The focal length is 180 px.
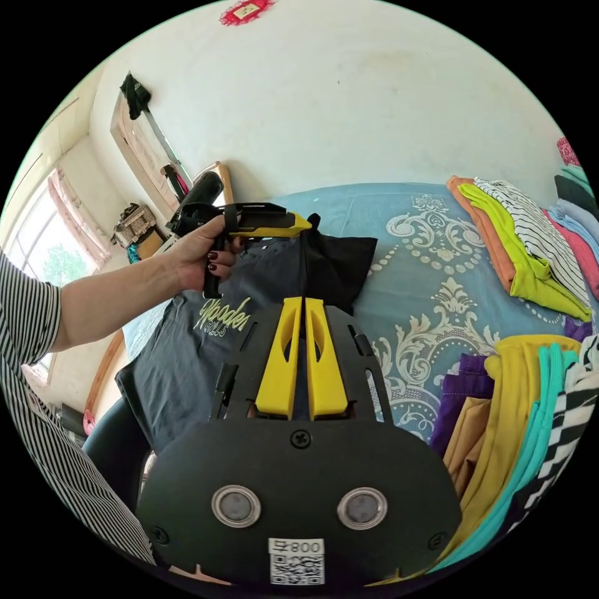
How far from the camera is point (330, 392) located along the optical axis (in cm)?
6.4

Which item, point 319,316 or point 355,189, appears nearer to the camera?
point 319,316

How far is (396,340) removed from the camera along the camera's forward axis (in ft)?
0.665

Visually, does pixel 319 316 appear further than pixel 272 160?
No

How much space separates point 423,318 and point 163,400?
0.489 m

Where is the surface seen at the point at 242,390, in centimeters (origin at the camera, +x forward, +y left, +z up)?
(6.3, 2.4, -3.4)

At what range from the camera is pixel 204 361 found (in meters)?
0.291

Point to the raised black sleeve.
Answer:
(337,265)

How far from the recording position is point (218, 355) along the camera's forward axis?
29.0 cm

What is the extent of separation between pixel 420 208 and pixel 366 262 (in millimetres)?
273

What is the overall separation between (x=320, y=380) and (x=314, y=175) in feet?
2.641

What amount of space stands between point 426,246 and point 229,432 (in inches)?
15.02

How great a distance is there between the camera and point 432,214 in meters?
0.326

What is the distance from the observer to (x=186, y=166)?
805 mm

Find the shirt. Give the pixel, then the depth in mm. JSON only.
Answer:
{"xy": [187, 355], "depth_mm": 319}

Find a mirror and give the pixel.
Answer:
[143,150]

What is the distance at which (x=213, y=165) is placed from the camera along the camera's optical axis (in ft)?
2.305

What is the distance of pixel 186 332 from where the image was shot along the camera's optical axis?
370mm

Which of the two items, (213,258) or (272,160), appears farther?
(272,160)

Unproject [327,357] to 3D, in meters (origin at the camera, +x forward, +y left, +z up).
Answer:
(0.078, -0.012, -0.024)
